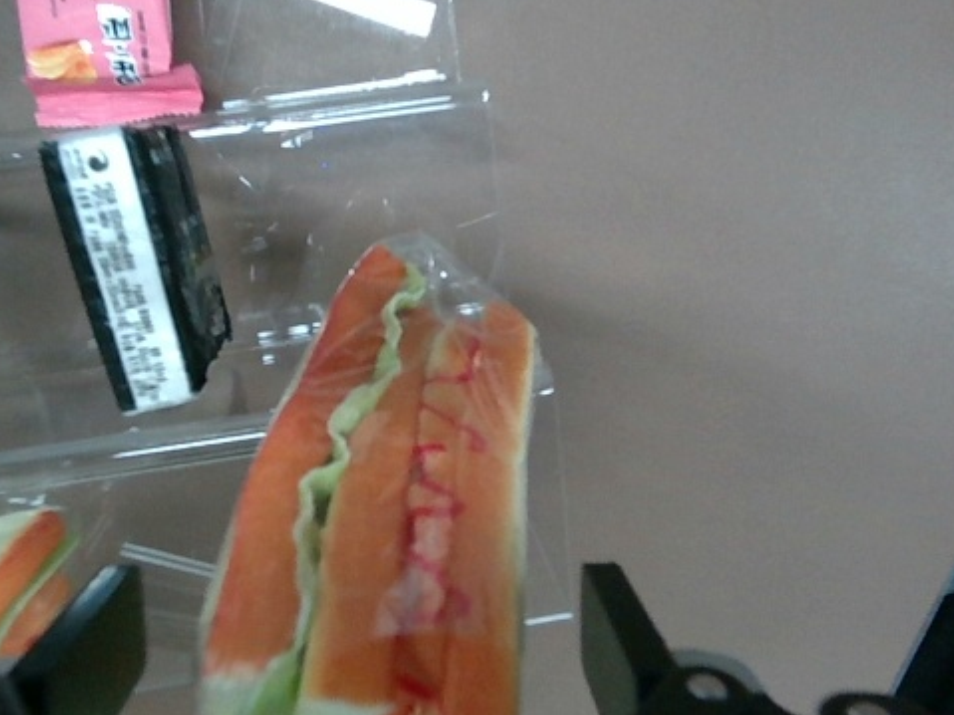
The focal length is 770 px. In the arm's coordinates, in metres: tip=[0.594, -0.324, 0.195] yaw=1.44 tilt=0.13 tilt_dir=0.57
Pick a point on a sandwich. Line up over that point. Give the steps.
Sandwich: pixel (387, 528)
Going straight down, the gripper lands at: (369, 573)
Offset right in the image ≈ 0.003 m
Offset up in the image ≈ 0.024 m
Image right, in the arm's axes = (cos(yaw), sin(yaw)) = (cos(1.44), sin(1.44)) = (0.130, 0.991)
Image up, in the arm's axes = (-sin(yaw), cos(yaw)) = (-0.991, 0.130)
Move = offset right × image right + offset up × image up = 0.003 × (0.130, 0.991) + 0.024 × (-0.991, 0.130) = (-0.023, 0.006) m
Target = tip + move = (0.594, -0.324) + (-0.023, 0.006) = (0.571, -0.318) m
Length of the move = √((-0.023)² + 0.006²) = 0.024 m
Lined up before the move (within 0.02 m)? 0.024 ≥ 0.02, so no
